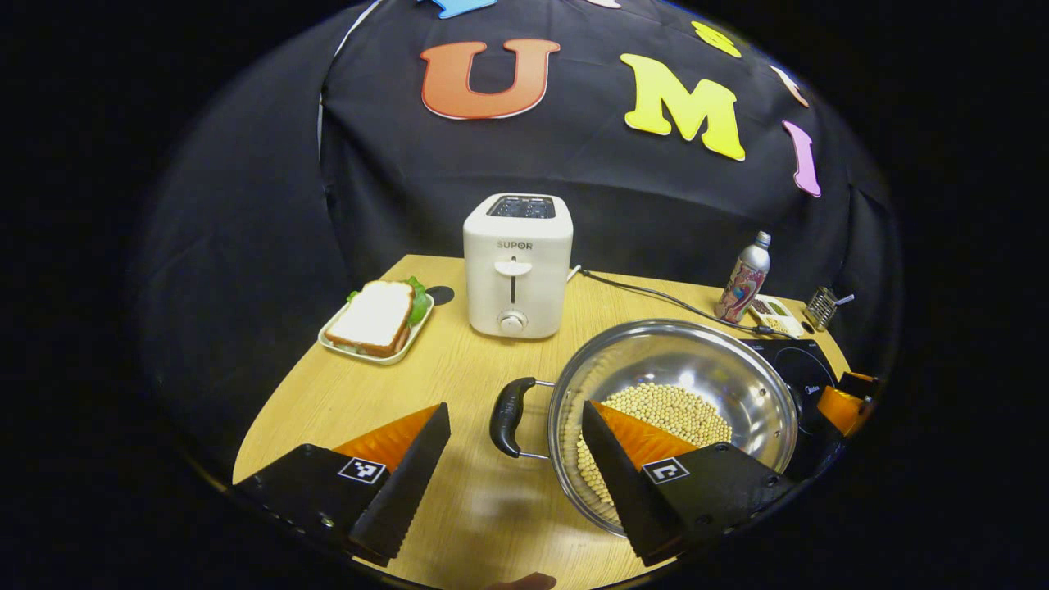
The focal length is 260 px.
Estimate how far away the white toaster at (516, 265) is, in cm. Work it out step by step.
Real span ≈ 10.7 cm
Edges: (465, 263), (568, 268)
Span in the image = √((568 - 465)² + (268 - 263)²) = 103 px
Depth = focal length × real span / span in the image = 260 × 10.7 / 103 = 27.0 cm
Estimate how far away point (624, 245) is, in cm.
57.1
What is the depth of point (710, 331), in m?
0.248
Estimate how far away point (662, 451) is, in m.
0.085
